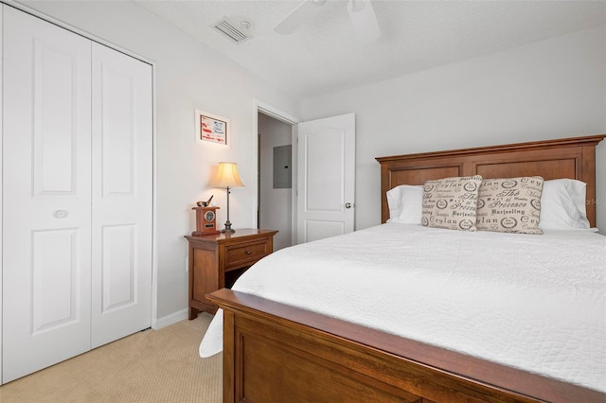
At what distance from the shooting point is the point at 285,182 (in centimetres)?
420

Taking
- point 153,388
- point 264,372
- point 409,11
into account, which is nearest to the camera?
point 264,372

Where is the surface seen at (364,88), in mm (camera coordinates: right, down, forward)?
(771, -1429, 3430)

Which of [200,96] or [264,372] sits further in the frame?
[200,96]

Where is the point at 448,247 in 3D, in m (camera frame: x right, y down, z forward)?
(0.70, 0.22, 1.30)

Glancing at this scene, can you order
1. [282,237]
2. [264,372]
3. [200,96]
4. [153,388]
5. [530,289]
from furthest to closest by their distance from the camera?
[282,237], [200,96], [153,388], [264,372], [530,289]

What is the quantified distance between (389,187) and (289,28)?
192 cm

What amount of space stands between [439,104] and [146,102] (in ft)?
9.40

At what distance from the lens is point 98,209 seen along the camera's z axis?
1.85 meters

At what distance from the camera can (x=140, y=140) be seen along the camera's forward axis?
2068mm

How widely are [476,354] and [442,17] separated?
8.02ft

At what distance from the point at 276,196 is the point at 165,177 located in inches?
87.9

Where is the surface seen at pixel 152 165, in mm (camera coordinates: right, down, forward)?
(-1183, -287, 2141)

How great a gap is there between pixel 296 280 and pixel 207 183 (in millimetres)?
1777

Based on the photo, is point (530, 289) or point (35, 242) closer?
point (530, 289)

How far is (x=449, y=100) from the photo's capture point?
292 cm

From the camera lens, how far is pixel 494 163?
8.29ft

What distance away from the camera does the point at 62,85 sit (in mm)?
1686

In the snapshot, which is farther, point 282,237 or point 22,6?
point 282,237

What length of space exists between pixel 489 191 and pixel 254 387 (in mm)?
2068

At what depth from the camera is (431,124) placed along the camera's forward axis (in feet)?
9.91

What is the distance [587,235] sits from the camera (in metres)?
1.73

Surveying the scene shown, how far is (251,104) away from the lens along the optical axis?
305cm
